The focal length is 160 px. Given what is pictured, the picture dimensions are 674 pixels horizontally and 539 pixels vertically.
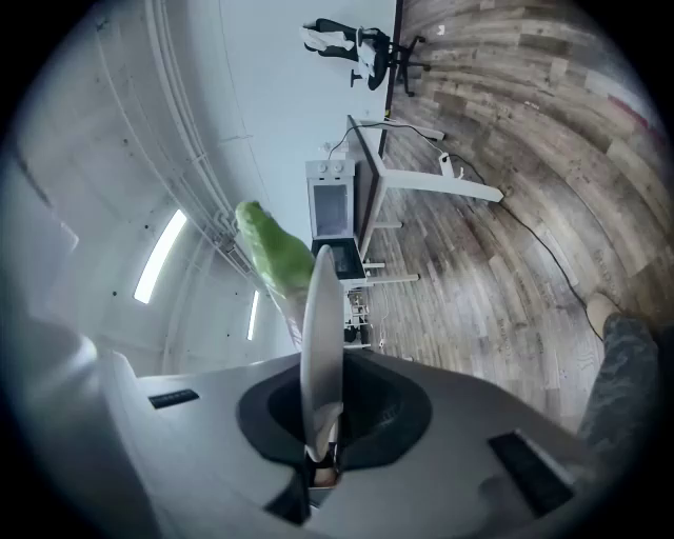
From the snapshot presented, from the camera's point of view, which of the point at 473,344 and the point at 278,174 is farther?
the point at 278,174

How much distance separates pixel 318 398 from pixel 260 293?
16.395ft

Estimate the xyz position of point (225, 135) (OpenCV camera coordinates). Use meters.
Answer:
(-1.714, -2.002, 1.726)

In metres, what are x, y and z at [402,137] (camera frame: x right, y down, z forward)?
(0.771, -1.535, 1.524)

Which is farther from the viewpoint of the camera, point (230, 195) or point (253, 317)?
point (253, 317)

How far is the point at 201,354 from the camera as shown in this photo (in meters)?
2.268

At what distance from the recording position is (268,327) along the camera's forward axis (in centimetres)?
463.2

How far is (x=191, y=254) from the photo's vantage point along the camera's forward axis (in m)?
2.310

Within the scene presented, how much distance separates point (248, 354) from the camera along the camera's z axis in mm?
3759

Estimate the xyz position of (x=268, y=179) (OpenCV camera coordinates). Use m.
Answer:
(-1.261, -1.560, 2.542)

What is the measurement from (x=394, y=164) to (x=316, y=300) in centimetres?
239.6

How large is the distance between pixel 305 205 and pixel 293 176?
69.8 cm

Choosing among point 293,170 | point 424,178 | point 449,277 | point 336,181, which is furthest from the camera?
point 293,170

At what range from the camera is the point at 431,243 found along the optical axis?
1.325 metres

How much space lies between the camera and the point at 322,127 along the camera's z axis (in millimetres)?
1899

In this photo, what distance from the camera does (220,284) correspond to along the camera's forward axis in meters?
3.108

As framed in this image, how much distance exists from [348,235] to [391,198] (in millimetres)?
1597

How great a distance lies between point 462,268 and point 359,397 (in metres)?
1.230

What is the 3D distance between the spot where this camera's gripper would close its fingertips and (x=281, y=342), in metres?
5.054

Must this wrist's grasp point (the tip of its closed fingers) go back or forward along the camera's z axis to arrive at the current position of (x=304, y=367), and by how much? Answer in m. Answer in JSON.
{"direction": "back", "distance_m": 0.035}

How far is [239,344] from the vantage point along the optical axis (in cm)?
348.0

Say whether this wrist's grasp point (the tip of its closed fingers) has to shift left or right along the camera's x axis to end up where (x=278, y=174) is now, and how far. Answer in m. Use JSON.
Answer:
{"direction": "left", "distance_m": 1.036}

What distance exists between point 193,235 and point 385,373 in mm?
3603

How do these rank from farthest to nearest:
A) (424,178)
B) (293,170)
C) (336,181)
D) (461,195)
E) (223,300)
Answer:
1. (223,300)
2. (293,170)
3. (461,195)
4. (336,181)
5. (424,178)

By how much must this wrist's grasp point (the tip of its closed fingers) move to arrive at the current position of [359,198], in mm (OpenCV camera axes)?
(109, -372, 610)

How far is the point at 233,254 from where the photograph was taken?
2.997 m

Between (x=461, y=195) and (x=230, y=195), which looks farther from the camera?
(x=230, y=195)
